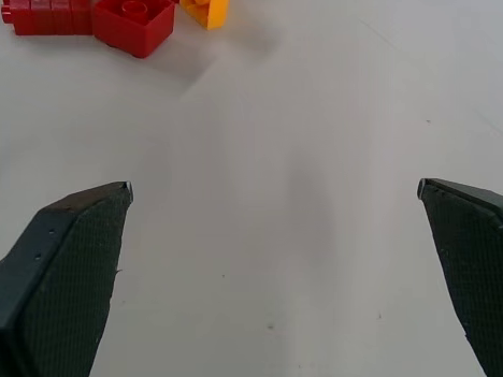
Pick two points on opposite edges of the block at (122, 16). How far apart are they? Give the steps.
Physical size ≈ 3.8 cm
Endpoints: (95, 5), (168, 35)
Apparent size = √((168 - 95)² + (35 - 5)²) = 79 px
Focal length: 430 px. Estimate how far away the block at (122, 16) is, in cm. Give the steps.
Depth = focal length · physical size / apparent size = 430 · 3.8 / 79 = 20.7 cm
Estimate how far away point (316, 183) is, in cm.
19.6
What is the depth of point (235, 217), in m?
0.176
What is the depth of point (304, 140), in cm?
21.2
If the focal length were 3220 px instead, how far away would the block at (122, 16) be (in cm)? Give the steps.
Depth = focal length · physical size / apparent size = 3220 · 3.8 / 79 = 154.9 cm
